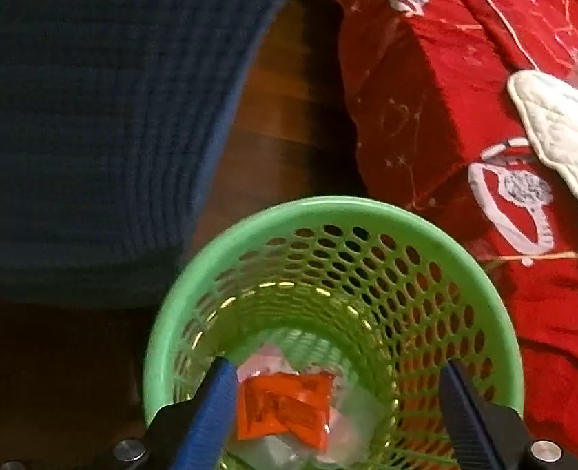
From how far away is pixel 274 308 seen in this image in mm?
483

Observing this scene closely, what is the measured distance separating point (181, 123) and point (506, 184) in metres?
0.381

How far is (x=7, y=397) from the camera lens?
55.2 centimetres

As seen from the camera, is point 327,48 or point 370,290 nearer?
point 370,290

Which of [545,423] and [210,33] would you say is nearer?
[210,33]

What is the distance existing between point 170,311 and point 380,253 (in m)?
0.186

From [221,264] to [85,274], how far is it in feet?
0.320

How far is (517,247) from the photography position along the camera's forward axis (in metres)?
0.377

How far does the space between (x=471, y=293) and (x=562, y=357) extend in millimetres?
110

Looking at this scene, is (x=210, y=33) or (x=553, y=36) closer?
(x=210, y=33)

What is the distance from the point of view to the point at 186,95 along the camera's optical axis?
0.157 meters

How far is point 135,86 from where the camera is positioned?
0.479 ft

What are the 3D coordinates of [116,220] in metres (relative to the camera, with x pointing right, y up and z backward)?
(-0.098, 0.009, -0.228)

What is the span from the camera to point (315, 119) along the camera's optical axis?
43.32 inches

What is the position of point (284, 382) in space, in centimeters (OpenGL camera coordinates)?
(-0.7, -14.2, -39.6)

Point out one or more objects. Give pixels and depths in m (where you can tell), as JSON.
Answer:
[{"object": "orange wrapper", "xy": [283, 408], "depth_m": 0.380}, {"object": "green mesh basket", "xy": [335, 212]}]

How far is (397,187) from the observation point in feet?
1.995

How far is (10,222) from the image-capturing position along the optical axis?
20.6 centimetres
